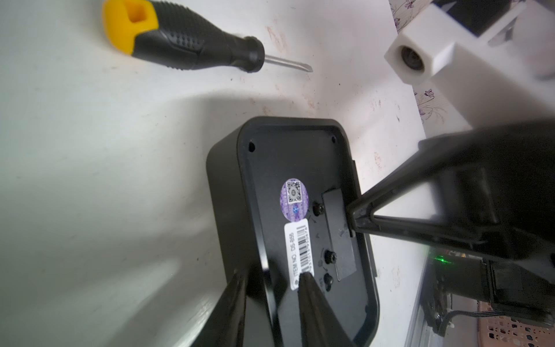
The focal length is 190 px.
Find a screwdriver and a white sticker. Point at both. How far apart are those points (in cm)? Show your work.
Screwdriver: at (157, 31), depth: about 8.5 cm
White sticker: at (297, 235), depth: about 10.6 cm
Gap in the image plane: about 11.0 cm
Depth gap = 10.6 - 8.5 = 2.1 cm
Straight-line distance = sqrt(gap in the image plane^2 + depth gap^2) = sqrt(11.0^2 + 2.1^2) = 11.2 cm
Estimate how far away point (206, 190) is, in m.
0.12
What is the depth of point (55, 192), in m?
0.08
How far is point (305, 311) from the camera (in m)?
0.08
